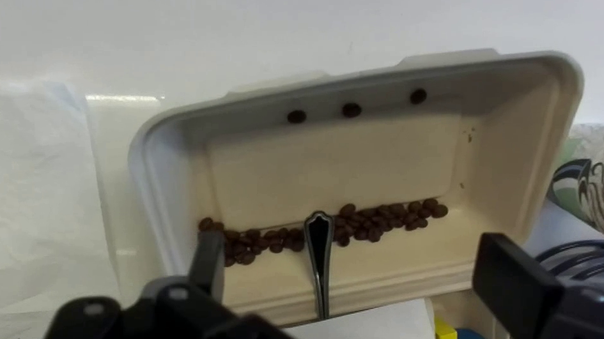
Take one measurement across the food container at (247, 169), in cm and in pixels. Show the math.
Actual size ≈ 23.7 cm
Edges: (153, 228), (557, 150)
Apparent size = √((557 - 153)² + (228 - 150)²) = 411 px
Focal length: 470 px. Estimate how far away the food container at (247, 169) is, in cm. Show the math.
Depth = focal length × actual size / apparent size = 470 × 23.7 / 411 = 27.1 cm
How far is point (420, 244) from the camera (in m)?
0.331
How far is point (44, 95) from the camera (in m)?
0.284
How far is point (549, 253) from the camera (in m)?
0.363
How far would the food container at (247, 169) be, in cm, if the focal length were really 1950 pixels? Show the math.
Depth = focal length × actual size / apparent size = 1950 × 23.7 / 411 = 112.4 cm
